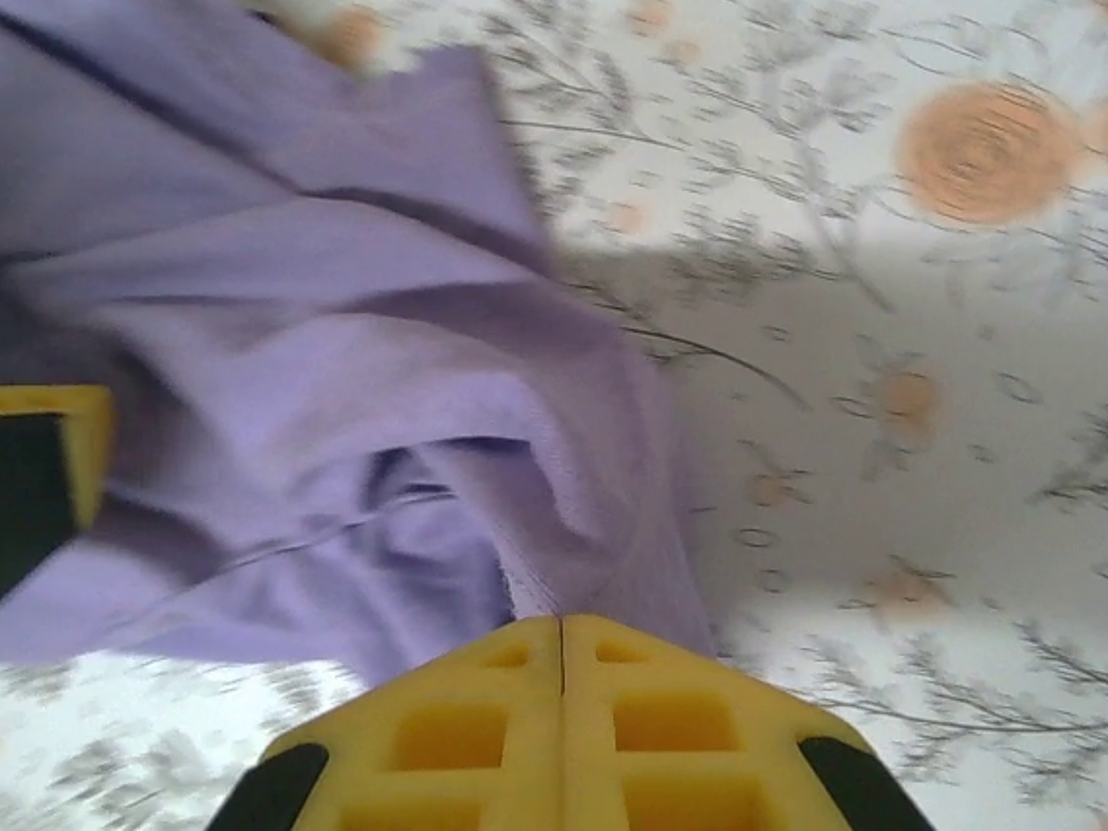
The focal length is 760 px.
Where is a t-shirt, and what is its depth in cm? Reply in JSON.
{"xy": [409, 403], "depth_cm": 18.6}
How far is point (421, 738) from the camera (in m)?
0.07
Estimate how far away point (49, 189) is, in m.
0.24
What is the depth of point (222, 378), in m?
0.23
